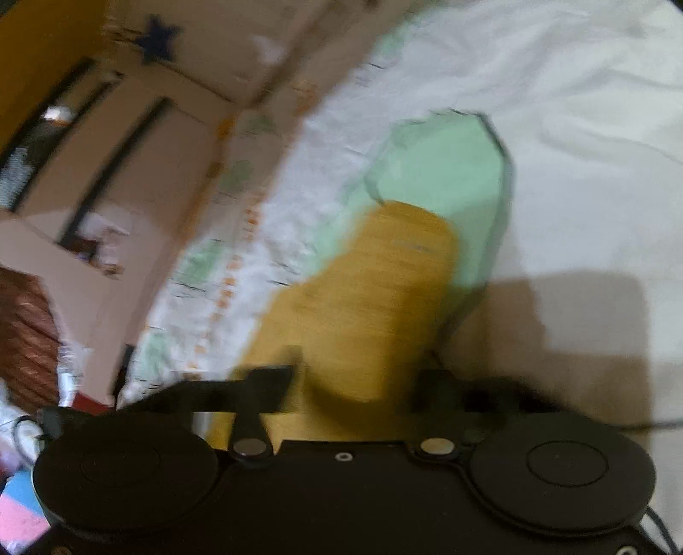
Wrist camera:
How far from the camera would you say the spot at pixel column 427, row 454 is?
roughly 5.4 cm
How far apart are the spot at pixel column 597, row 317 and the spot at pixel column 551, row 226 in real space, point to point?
roughly 4.6 cm
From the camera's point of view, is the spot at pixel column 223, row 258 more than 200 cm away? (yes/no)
no
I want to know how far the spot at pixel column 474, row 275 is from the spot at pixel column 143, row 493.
roughly 13.9 cm
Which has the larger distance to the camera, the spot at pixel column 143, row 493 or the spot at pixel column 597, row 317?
the spot at pixel column 597, row 317
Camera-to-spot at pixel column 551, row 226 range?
roughly 11.2 cm
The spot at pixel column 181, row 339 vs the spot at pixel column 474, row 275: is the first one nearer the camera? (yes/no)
no
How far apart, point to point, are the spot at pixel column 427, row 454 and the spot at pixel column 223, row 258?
roughly 72.5 cm
